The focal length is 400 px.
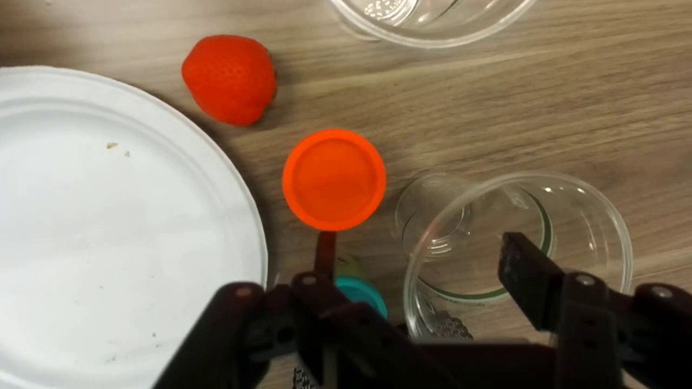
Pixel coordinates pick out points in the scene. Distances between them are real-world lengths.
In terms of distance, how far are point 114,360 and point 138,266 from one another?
70 millimetres

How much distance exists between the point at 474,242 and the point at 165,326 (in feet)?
0.702

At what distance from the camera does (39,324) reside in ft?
0.824

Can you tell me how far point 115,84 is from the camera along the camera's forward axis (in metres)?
0.206

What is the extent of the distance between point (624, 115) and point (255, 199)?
24.6cm

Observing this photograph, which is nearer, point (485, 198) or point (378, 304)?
point (378, 304)

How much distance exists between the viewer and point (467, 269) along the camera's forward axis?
10.90 inches

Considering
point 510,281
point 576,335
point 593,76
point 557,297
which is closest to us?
point 576,335

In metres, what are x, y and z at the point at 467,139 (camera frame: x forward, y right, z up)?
(0.253, 0.076, 0.037)

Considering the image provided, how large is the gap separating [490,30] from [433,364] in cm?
21.9

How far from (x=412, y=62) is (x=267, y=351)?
187mm

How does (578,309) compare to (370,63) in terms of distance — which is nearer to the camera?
(578,309)

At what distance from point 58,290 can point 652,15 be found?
40.7 cm

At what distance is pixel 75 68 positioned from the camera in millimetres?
220

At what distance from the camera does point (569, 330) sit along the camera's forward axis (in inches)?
3.57

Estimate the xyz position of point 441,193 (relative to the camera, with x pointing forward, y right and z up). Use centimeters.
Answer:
(26.1, 6.2, 0.2)

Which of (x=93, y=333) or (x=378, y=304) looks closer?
(x=378, y=304)

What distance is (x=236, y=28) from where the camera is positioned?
0.733ft

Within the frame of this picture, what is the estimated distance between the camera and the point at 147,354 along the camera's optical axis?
264 mm

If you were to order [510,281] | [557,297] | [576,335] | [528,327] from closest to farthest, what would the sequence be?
[576,335], [557,297], [510,281], [528,327]

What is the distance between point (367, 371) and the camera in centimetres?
8.1

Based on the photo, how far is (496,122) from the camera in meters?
0.253

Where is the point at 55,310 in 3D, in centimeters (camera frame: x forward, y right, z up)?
(25.0, -18.4, -7.2)
